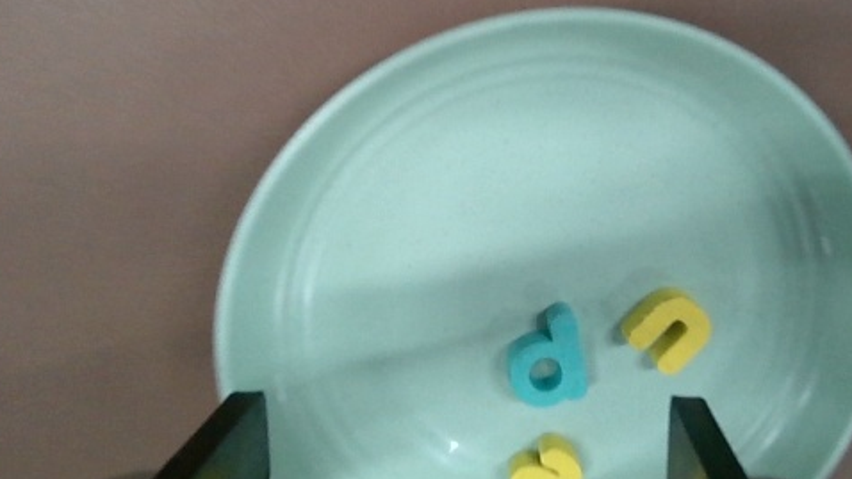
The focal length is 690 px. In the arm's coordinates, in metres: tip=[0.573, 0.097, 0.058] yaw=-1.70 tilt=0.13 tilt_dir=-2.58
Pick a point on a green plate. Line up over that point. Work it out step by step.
Green plate: pixel (391, 196)
Where the gripper would land: (468, 310)
Offset right in the picture ≈ -0.022 m
Offset up in the picture ≈ 0.039 m
Picture right, in the arm's axes = (cos(yaw), sin(yaw)) = (cos(-1.70), sin(-1.70)) = (-0.129, -0.992)
Picture up, in the arm's axes = (-sin(yaw), cos(yaw)) = (0.992, -0.129)
Move = offset right * picture right + offset up * picture up = -0.022 * (-0.129, -0.992) + 0.039 * (0.992, -0.129) = (0.042, 0.017) m
Target = tip + move = (0.573, 0.097) + (0.042, 0.017) = (0.615, 0.114) m
Distance to move = sqrt(0.042^2 + 0.017^2) = 0.045 m
Already lined up (within 0.02 m)? 0.045 >= 0.02, so no
